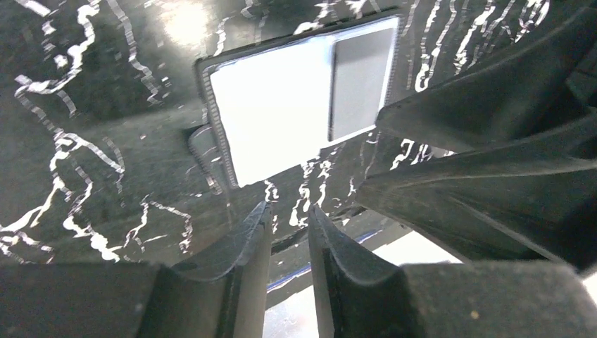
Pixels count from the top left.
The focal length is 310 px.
(1) Estimate the depth separation of the point at (503, 117) relative to the point at (55, 63).
[1] 6.5 inches
[2] 1.7 inches
[3] 3.4 inches
[4] 0.9 inches
Solution: [4]
(2) How far away from the viewer does the point at (252, 74) sit?
[1] 7.3 inches
[2] 13.3 inches
Solution: [1]
(3) What distance is the point at (494, 110) from the camera at?
[1] 6.3 inches
[2] 11.5 inches
Solution: [1]
(4) Tell me: the point at (204, 228) or the point at (248, 127), which is nearer the camera?
[1] the point at (204, 228)
[2] the point at (248, 127)
Solution: [2]
(5) What's the depth of the point at (20, 152) in this frame?
[1] 5.9 inches
[2] 3.9 inches
[3] 14.1 inches
[4] 9.1 inches
Solution: [1]
(6) Distance between the point at (204, 228) and the point at (248, 127) please
[1] 4.0 inches
[2] 7.2 inches
[3] 2.3 inches
Solution: [1]
